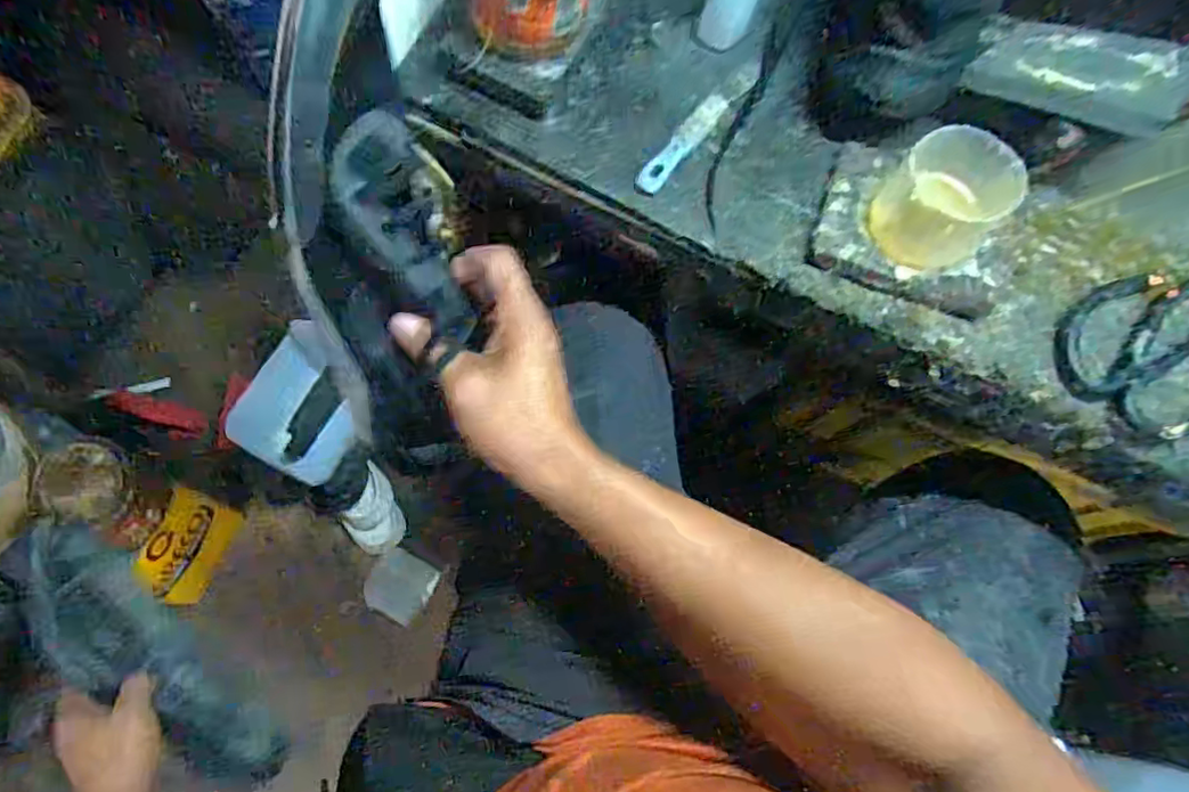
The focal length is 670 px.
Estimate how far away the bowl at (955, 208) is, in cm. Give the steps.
Edges: (1000, 140), (887, 262)
True span ≈ 10.6 cm
Apparent span = √((1000 − 887)² + (262 − 140)²) = 166 px
Distance = focal length × true span / apparent span = 670 × 10.6 / 166 = 42.8 cm
